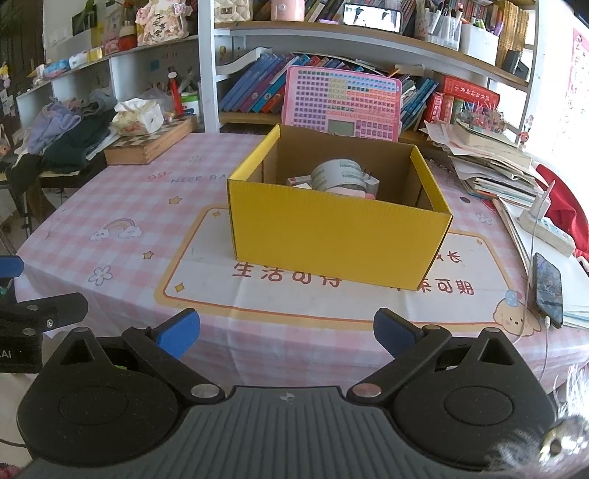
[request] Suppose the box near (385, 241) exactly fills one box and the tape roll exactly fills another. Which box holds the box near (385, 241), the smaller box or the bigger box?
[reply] the bigger box
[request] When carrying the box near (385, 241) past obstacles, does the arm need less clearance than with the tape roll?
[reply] no
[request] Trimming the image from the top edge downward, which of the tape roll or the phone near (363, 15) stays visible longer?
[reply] the tape roll
